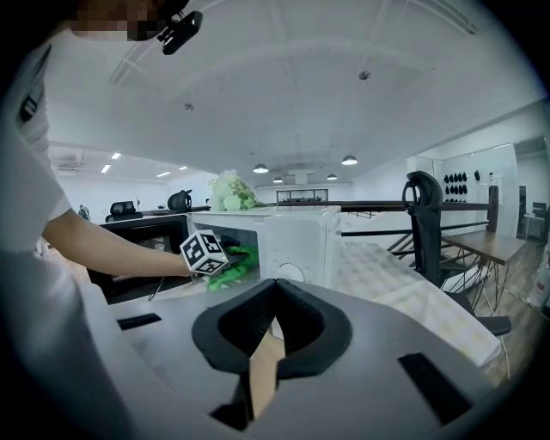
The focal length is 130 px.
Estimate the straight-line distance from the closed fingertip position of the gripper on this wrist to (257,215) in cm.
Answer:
13.9

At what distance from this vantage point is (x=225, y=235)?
38.8 centimetres

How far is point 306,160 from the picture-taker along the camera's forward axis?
226.38 inches

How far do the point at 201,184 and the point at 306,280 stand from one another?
7.460 meters

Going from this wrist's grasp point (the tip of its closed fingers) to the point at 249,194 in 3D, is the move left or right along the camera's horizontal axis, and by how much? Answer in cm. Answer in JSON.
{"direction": "left", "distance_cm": 8.3}

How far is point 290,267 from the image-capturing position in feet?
0.565

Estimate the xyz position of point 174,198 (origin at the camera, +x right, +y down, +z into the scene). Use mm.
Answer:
(-882, -151, 942)

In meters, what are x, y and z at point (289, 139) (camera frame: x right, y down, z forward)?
(0.455, -2.727, 4.255)

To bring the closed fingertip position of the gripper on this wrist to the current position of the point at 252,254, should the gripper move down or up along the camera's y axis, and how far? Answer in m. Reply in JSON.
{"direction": "down", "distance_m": 0.077}

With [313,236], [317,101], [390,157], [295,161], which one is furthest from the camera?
[295,161]

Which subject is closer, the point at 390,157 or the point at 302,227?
the point at 302,227

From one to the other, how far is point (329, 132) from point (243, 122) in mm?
2796

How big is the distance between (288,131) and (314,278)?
462.2 centimetres

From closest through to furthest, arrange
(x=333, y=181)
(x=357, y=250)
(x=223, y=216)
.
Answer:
(x=223, y=216) < (x=357, y=250) < (x=333, y=181)

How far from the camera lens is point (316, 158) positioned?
18.084 feet

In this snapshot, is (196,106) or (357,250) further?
(196,106)

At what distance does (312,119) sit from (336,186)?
5.057 meters

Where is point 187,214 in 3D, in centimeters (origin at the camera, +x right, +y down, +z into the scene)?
(-30.2, -0.4, 39.2)

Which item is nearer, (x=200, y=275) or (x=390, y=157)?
(x=200, y=275)

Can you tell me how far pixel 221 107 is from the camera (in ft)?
7.569

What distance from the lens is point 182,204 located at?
0.866 meters

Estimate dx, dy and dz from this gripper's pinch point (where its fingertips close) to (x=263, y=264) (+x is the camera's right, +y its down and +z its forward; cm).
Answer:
(-1.8, 3.8, 12.7)

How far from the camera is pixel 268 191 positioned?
8501mm

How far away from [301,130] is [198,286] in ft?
15.345

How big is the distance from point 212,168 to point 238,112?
8.847 ft

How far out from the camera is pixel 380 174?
4074 mm

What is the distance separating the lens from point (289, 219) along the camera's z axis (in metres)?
0.167
